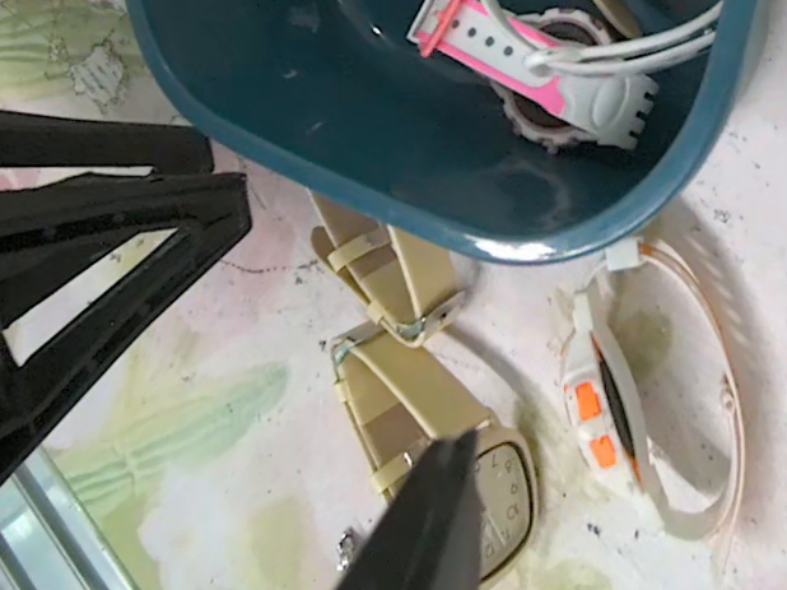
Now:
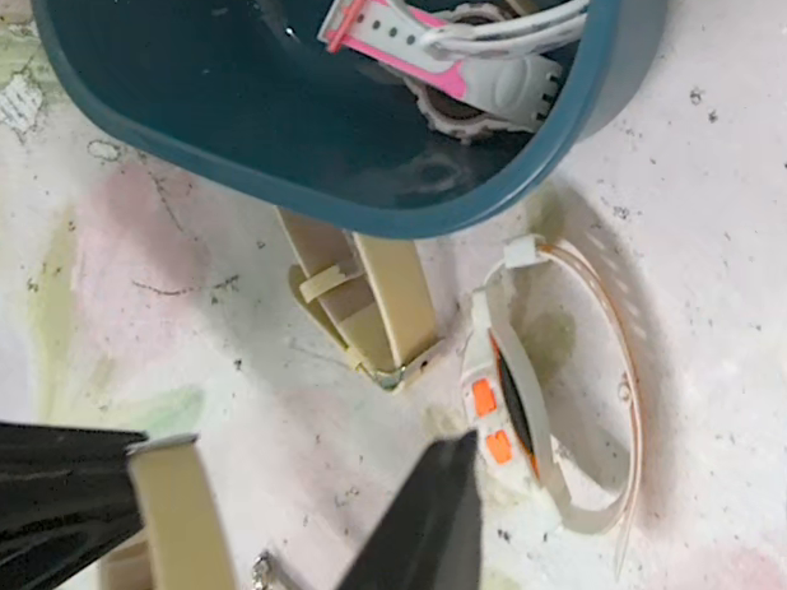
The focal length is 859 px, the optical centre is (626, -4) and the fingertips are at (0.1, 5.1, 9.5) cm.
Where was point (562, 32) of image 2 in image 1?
[670, 57]
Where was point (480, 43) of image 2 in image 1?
[586, 65]
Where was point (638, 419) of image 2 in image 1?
[740, 427]
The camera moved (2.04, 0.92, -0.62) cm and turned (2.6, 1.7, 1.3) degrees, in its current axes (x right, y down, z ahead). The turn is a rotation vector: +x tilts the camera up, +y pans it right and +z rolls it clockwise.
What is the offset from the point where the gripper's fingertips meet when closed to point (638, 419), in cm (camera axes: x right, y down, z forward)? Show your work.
Match in image 1: (740, 427)
Lens distortion: small
With the camera's turn undone = (740, 427) rotated by (-2.6, -1.7, -1.3) degrees = (727, 473)
Parallax in x = 727 − 638 = 89 px
Pixels from centre = 727 − 626 = 101 px
Depth = (focal length × move right − pixels from centre × move ahead) / parallax = (859 × 2.04 − 101 × (-0.62)) / 89 = (1752.36 − (-62.62)) / 89 = 1814.98 / 89 = 20.4 cm
Right of the camera ≈ 0.3 cm
Down from the camera ≈ 9.3 cm
Offset = (right, down, depth) − fingertips = (0.3, 9.3, 20.4) − (0.1, 5.1, 9.5) = (0.2, 4.2, 10.9) cm
Is that point where the fingertips would close? no
